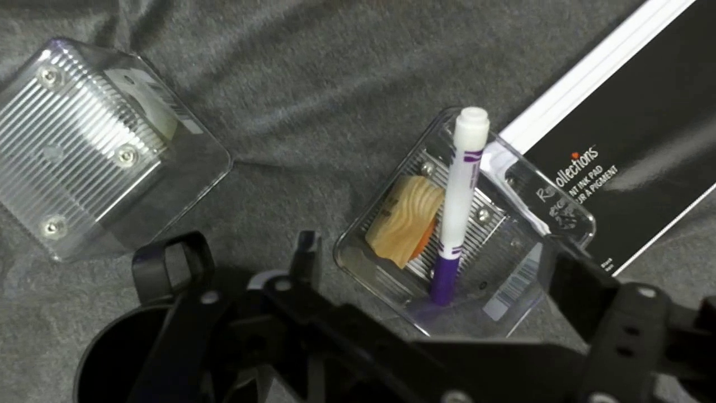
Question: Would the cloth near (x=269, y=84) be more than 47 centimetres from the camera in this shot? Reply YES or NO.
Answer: NO

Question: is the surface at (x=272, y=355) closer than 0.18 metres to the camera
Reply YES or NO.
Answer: YES

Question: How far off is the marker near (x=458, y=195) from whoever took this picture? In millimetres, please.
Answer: It's 216 millimetres away.

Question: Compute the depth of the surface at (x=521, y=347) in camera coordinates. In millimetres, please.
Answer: Approximately 95 millimetres.

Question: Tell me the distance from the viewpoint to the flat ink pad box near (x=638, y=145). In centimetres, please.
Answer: I'd estimate 27.6 centimetres.

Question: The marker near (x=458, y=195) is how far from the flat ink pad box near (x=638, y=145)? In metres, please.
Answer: It's about 0.152 metres.

